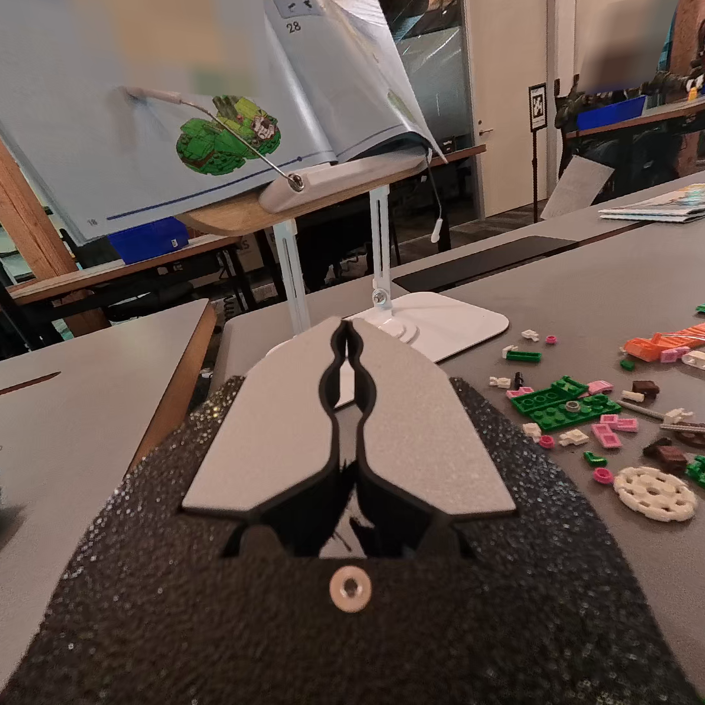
Find the distance between point <553, 278> and the camera. (Unit: mm) Answer in a sentence. The camera depth at point <553, 278> is 408 millimeters.
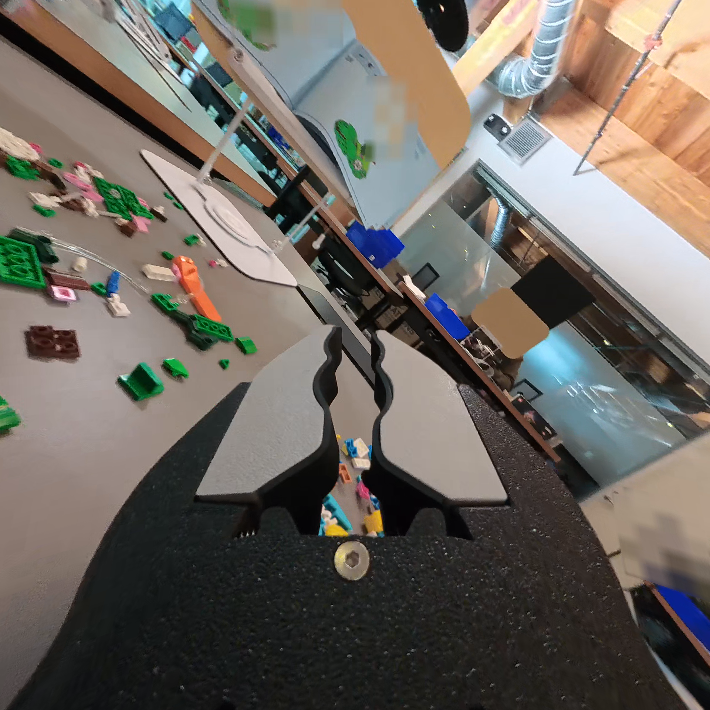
Find the distance between point <670, 413> and the camera. (Unit: mm) Answer in a sentence. The camera depth at point <670, 413> is 3049 millimeters.
